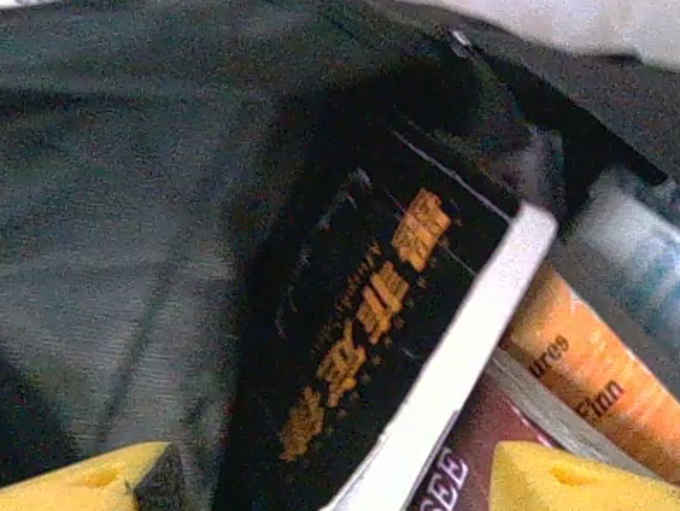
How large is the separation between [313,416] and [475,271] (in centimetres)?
8.9

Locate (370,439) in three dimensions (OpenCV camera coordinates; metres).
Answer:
(0.010, 0.060, 0.226)

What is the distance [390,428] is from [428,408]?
0.014m

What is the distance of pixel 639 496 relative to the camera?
0.246 ft

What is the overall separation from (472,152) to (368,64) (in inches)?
2.29

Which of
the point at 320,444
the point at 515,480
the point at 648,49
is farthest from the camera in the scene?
the point at 648,49

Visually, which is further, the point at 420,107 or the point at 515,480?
the point at 420,107

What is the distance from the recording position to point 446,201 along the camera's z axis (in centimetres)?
23.6

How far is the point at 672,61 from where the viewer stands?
0.293 m

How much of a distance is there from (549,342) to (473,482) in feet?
0.189

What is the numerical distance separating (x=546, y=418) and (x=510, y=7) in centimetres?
26.1

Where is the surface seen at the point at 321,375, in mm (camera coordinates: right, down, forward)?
(-7, 46, 263)

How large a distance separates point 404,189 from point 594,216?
8.4 centimetres

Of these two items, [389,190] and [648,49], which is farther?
[648,49]

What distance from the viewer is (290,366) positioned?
0.938ft

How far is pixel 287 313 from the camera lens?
30.7 cm

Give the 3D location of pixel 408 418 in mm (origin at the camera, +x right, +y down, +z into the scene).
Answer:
(22, 52, 220)

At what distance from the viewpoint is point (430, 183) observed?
0.810 ft

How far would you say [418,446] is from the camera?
0.733ft

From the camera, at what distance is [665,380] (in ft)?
0.705

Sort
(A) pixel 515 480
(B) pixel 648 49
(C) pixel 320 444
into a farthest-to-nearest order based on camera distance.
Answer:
(B) pixel 648 49 > (C) pixel 320 444 > (A) pixel 515 480

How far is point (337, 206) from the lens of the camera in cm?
30.2
